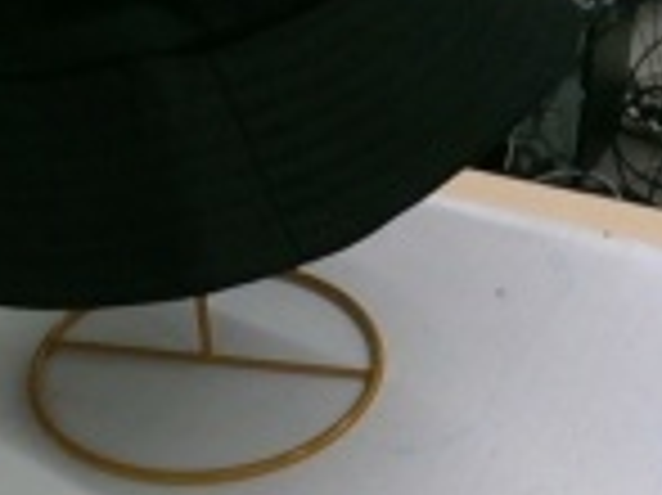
far object point (367, 303) vs point (159, 56) = Point (367, 303).
dist point (2, 101) to point (425, 425) = 20.7 cm.
the hat at (173, 15)/point (146, 402) closer to camera = The hat at (173, 15).
camera-to-point (425, 425) distance = 38.9 cm.
depth reading for point (209, 488) = 36.1 cm.
depth at point (398, 348) = 43.3 cm.
Euclidean distance the hat at (173, 15) to point (146, 402) = 19.6 cm.
